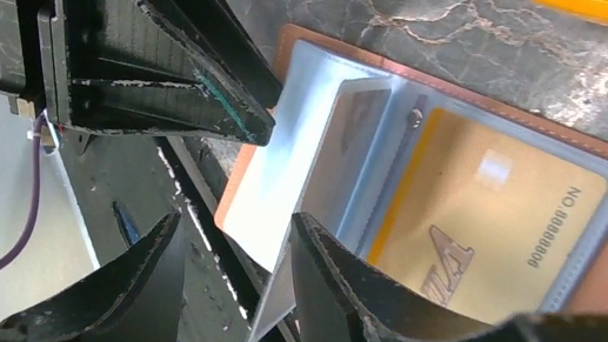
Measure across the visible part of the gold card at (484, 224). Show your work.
True size: about 5.5 cm
Opposite edges: (398, 187), (564, 259)
Size in the image = sqrt((564 - 398)^2 + (259 - 187)^2) = 181 px
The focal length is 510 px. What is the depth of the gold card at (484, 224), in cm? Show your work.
Distance = focal length * true size / size in the image = 510 * 5.5 / 181 = 15.5 cm
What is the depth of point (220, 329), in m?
0.266
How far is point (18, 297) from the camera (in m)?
0.529
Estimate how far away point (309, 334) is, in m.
0.105
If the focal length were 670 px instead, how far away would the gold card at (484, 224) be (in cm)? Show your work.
Distance = focal length * true size / size in the image = 670 * 5.5 / 181 = 20.4 cm
